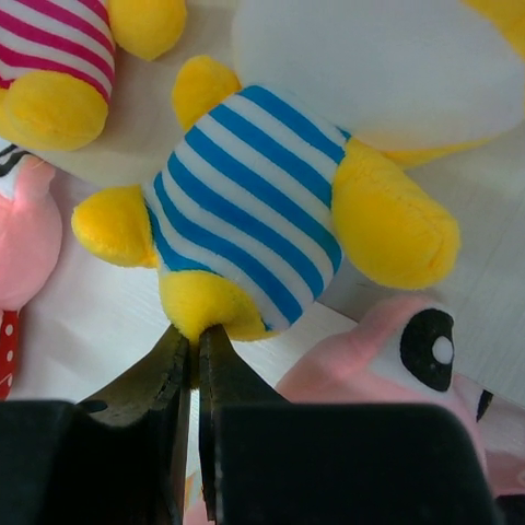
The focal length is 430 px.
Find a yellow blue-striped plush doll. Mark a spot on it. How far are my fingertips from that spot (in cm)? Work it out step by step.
Where the fingertips would meet: at (197, 321), depth ≈ 14.9 cm
Yellow blue-striped plush doll: at (282, 183), depth ≈ 13.3 cm
Ahead = object depth - fingertip depth = 13.3 - 14.9 = -1.6 cm
Right of the fingertips ≈ 2.6 cm
Down from the fingertips ≈ -4.4 cm
Total distance = √(ahead² + right² + down²) = √((-1.6)² + 2.6² + (-4.4)²) = 5.4 cm
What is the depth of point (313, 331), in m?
0.248
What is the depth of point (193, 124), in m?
0.154
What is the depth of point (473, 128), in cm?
13.0
